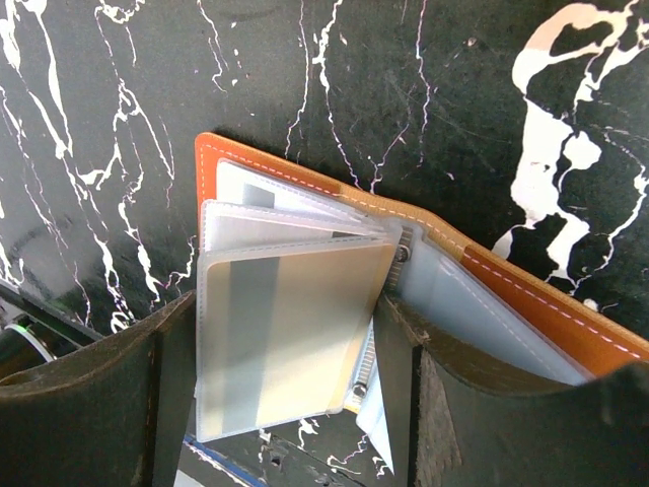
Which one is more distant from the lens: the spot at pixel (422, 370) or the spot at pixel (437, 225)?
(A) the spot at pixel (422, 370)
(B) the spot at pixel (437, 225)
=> (B) the spot at pixel (437, 225)
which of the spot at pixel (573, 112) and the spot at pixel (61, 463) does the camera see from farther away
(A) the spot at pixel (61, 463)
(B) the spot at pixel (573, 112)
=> (B) the spot at pixel (573, 112)
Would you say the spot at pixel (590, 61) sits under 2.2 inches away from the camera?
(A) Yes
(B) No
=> (B) No
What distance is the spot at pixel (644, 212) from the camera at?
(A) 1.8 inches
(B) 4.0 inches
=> (B) 4.0 inches
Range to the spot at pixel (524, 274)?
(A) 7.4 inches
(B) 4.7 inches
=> (B) 4.7 inches
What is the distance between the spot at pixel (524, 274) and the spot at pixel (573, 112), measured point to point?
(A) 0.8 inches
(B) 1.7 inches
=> (B) 1.7 inches
